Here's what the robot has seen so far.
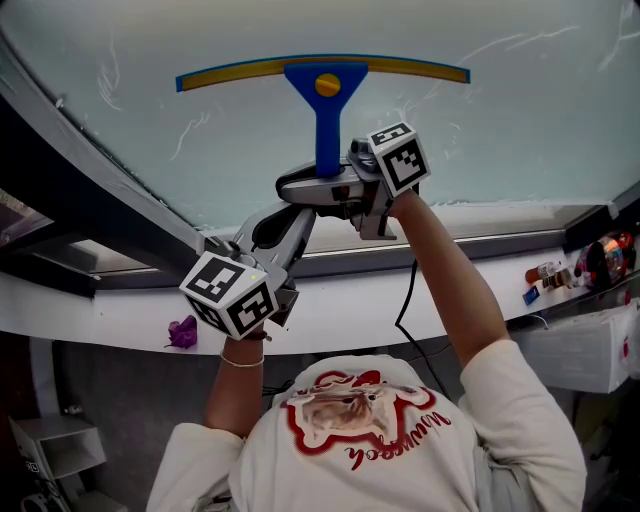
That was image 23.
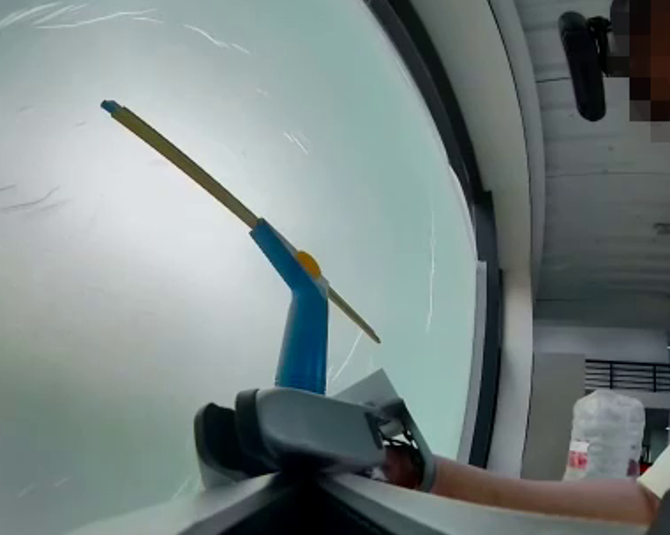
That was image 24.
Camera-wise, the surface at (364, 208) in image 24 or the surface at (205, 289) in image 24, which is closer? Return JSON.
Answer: {"estimate": "surface at (205, 289) in image 24"}
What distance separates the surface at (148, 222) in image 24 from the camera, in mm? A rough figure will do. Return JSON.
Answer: {"estimate_mm": 142}
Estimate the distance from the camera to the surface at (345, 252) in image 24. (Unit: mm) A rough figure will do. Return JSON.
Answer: {"estimate_mm": 317}
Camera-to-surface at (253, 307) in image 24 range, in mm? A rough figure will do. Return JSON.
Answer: {"estimate_mm": 197}
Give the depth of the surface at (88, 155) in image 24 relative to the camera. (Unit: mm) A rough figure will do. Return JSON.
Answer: {"estimate_mm": 117}
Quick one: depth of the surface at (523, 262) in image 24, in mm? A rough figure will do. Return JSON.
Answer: {"estimate_mm": 2104}
